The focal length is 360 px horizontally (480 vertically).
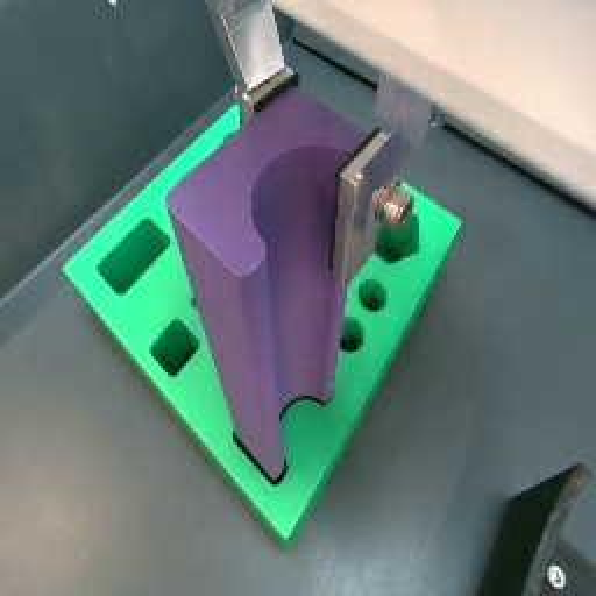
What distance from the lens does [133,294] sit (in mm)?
271

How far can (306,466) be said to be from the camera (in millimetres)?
220

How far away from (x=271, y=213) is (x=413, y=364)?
21.4 centimetres

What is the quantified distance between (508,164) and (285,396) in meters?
0.339

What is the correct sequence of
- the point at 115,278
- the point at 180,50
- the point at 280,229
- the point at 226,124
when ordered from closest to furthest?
1. the point at 280,229
2. the point at 115,278
3. the point at 226,124
4. the point at 180,50

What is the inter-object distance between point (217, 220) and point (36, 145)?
0.305 m

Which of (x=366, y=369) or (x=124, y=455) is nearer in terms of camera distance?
(x=366, y=369)

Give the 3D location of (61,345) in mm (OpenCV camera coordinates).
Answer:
(-198, 31, 311)

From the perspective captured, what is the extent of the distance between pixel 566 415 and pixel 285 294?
0.846 ft

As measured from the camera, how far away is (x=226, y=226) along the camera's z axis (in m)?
0.105

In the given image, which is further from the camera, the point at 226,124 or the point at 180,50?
the point at 180,50

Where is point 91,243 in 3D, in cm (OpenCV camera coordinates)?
(-16.1, -3.3, 29.2)

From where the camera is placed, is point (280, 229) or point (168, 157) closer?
point (280, 229)

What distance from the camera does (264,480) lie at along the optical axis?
0.217 meters

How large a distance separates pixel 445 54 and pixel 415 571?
24.9 cm

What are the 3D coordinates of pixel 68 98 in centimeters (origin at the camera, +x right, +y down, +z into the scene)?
(-20.2, -13.6, 32.6)

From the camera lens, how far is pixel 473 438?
276mm

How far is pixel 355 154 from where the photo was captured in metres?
0.105

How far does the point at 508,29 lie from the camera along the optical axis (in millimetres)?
59

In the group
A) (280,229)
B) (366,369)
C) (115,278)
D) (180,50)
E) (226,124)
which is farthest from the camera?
(180,50)

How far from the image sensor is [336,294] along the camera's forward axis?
0.530ft

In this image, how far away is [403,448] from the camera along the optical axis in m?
0.273

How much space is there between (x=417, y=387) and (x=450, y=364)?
3.4 centimetres
